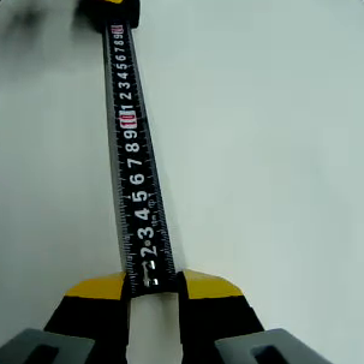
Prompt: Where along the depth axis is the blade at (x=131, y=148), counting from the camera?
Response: 13.9 centimetres

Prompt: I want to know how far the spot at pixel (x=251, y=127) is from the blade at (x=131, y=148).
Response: 8.1 centimetres

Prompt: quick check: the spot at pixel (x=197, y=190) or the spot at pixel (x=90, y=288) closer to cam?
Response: The spot at pixel (x=90, y=288)

